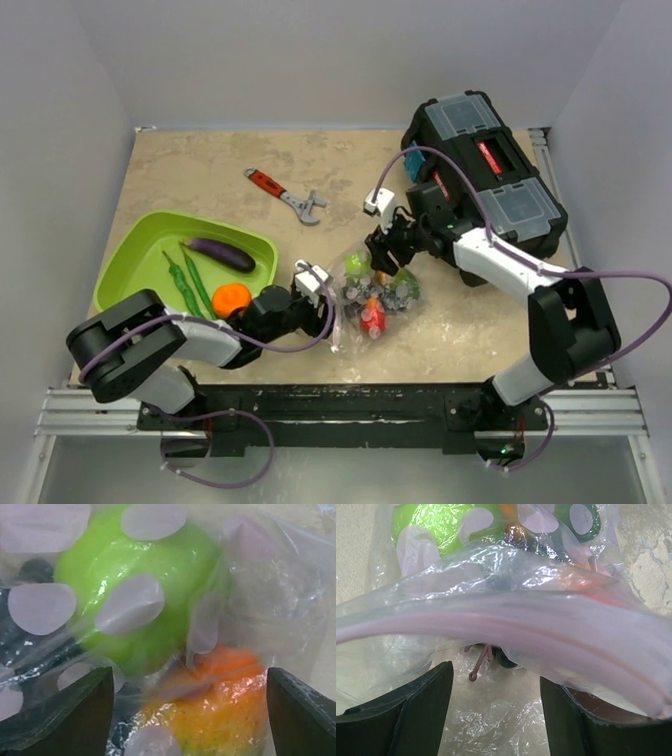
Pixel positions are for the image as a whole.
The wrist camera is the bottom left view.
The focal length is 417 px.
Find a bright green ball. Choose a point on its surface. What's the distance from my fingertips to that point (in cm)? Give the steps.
Where the fingertips would meet: pixel (188, 674), depth: about 14.6 cm
Bright green ball: pixel (174, 566), depth: about 16.4 cm
Forward = object depth - fingertip depth = 16.4 - 14.6 = 1.8 cm
Right of the fingertips: about -0.6 cm
Down from the fingertips: about -3.8 cm
Total distance = sqrt(forward^2 + right^2 + down^2) = sqrt(1.8^2 + (-0.6)^2 + (-3.8)^2) = 4.2 cm
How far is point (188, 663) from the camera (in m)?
0.187
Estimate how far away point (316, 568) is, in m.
0.230
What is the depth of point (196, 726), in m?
0.193
